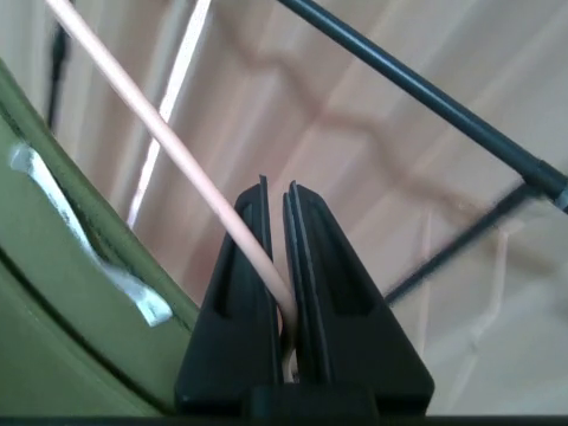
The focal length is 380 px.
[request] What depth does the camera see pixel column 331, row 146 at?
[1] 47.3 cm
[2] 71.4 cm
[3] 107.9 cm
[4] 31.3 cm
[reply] [2] 71.4 cm
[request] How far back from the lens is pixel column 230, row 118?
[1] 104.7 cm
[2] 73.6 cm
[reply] [2] 73.6 cm
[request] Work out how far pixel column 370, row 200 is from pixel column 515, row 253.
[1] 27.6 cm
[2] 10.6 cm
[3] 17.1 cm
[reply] [1] 27.6 cm
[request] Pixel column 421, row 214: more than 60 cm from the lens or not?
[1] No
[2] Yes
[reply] [2] Yes
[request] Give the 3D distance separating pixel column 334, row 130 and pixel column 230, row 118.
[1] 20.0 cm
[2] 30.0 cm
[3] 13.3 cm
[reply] [1] 20.0 cm
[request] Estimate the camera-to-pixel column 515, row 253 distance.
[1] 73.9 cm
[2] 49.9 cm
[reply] [1] 73.9 cm
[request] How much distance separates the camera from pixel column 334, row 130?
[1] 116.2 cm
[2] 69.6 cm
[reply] [2] 69.6 cm
